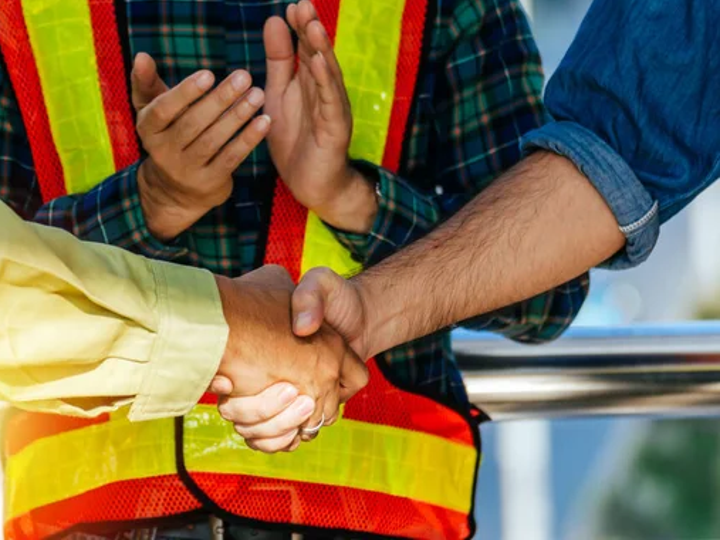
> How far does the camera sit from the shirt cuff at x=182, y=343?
That's 138 cm.
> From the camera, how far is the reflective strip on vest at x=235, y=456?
It's about 152 cm away.
